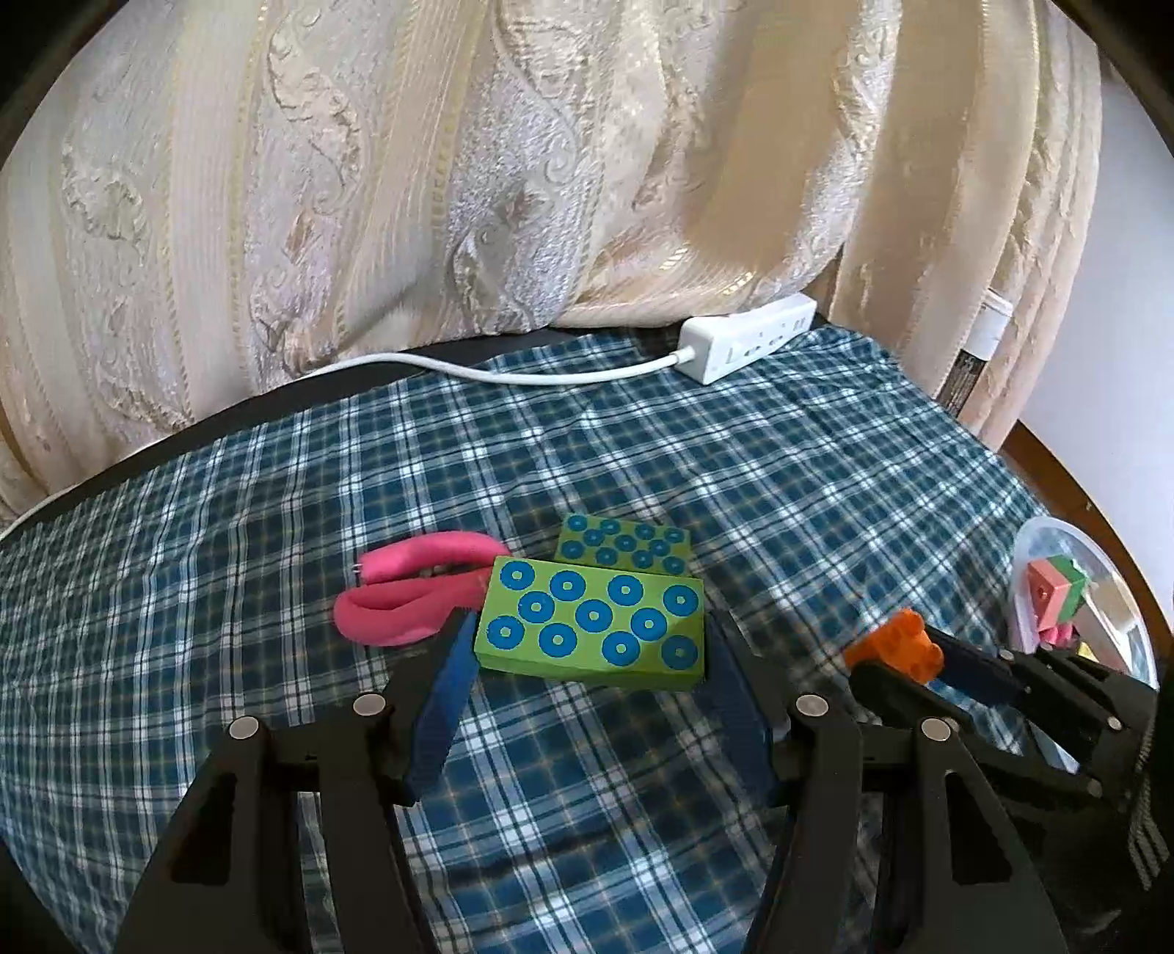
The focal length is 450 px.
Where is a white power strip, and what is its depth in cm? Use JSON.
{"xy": [727, 343], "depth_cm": 30.9}
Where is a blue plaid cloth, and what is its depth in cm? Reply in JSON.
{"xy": [585, 820], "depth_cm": 13.3}
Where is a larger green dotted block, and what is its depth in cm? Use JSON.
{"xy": [552, 621], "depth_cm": 11.4}
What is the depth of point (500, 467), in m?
0.254
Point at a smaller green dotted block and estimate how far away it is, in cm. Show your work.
Position in the image: (588, 541)
Endpoints: (559, 536), (692, 555)
Size in pixels = sqrt((692 - 559)^2 + (555 - 536)^2) = 134 px
True size ≈ 6.1 cm
Distance from the camera = focal length * true size / size in pixels = 450 * 6.1 / 134 = 20.5 cm
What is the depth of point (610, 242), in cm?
33.3
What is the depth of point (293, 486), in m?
0.235
